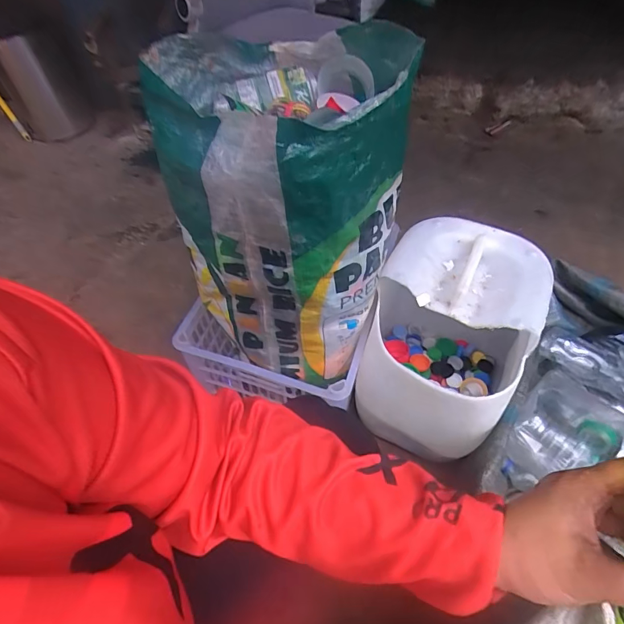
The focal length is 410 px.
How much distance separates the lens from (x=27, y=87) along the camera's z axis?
1.120m

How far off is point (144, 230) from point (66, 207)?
0.984 ft

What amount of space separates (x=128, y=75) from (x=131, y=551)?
1123 mm

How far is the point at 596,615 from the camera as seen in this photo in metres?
0.402

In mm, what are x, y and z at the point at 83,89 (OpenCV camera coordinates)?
(-639, -621, 1135)

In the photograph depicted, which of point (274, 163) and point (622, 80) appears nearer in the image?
point (274, 163)

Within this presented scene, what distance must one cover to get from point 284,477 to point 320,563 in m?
0.066

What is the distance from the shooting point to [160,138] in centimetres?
40.9

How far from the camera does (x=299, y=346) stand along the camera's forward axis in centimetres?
61.0

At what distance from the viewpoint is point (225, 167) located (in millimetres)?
379

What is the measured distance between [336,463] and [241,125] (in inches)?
11.65

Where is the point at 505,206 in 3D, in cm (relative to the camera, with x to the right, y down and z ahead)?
(56.2, -30.7, 118.1)

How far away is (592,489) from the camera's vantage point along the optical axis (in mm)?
235

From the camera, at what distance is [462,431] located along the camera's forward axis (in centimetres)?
60.6

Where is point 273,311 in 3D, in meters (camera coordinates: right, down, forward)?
(-0.053, 0.000, 0.561)

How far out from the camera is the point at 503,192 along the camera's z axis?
1194 mm

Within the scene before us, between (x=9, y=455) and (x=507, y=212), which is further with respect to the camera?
(x=507, y=212)

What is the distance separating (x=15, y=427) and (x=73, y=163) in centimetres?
134.8

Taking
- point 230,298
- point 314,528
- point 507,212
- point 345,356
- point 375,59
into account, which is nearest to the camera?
point 314,528

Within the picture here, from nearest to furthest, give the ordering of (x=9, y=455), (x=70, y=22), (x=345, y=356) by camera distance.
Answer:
(x=9, y=455)
(x=345, y=356)
(x=70, y=22)

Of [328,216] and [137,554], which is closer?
[137,554]

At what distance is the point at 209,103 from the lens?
0.492 metres

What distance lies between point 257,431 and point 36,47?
1.259 metres
